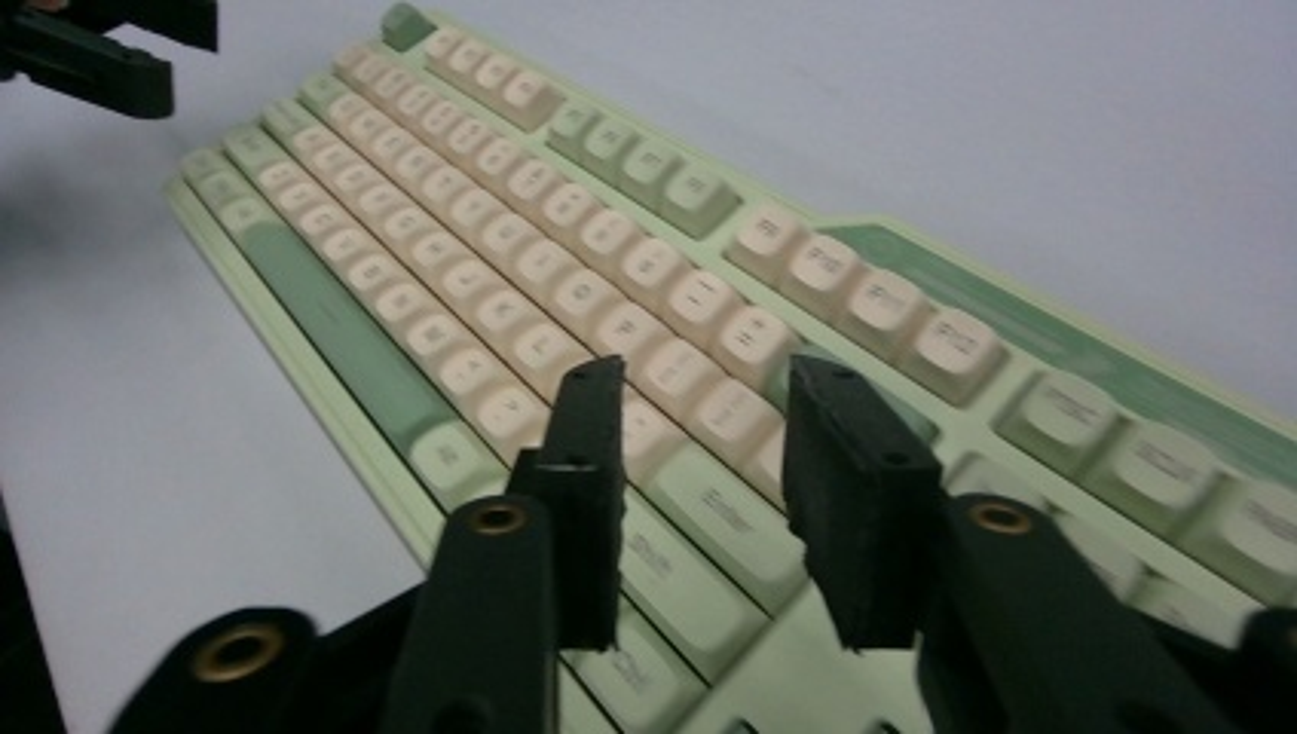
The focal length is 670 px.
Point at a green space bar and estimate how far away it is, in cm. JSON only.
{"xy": [402, 405], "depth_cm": 18.0}
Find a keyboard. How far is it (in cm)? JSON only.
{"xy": [460, 233], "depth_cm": 21.7}
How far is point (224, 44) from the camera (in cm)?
38.3
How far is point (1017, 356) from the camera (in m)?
0.157
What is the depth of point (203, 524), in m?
0.201
